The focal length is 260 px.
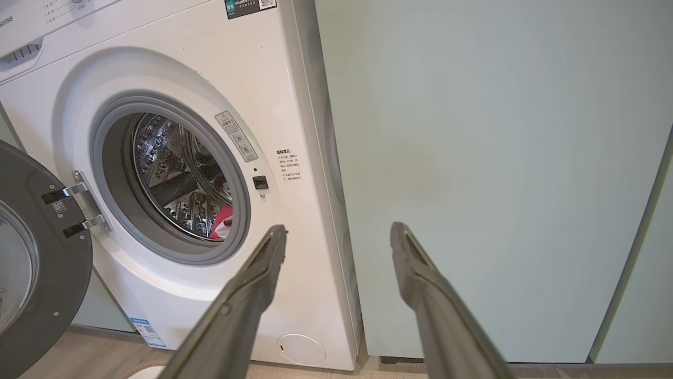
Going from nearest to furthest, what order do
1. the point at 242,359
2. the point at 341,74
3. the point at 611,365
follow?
the point at 242,359
the point at 341,74
the point at 611,365

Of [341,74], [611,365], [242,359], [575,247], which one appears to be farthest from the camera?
[611,365]

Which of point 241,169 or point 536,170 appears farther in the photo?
point 241,169

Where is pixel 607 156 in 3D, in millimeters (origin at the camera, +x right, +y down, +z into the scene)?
(346, -45, 311)

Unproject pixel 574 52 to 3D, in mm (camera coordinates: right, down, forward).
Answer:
(271, -157, 275)

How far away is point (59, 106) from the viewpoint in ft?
1.382

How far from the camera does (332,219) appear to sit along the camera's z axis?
41.5 cm

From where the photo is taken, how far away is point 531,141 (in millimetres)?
319

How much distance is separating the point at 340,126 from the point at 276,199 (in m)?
0.167

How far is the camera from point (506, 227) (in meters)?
0.370

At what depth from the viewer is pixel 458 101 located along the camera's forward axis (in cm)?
31.4

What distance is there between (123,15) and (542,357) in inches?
35.08

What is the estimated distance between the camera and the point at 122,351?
75.6cm

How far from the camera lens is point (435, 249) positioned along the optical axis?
404 mm

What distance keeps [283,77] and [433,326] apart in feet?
1.093

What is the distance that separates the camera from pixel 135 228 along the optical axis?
52.8 centimetres

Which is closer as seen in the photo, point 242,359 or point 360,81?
point 242,359

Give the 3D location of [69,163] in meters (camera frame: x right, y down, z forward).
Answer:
(-0.530, -0.055, 0.484)

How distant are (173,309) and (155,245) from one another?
6.79 inches

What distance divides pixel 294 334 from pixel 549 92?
599mm

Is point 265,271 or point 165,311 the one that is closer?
point 265,271

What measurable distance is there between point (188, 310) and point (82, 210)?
306 millimetres

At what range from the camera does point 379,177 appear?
1.215ft
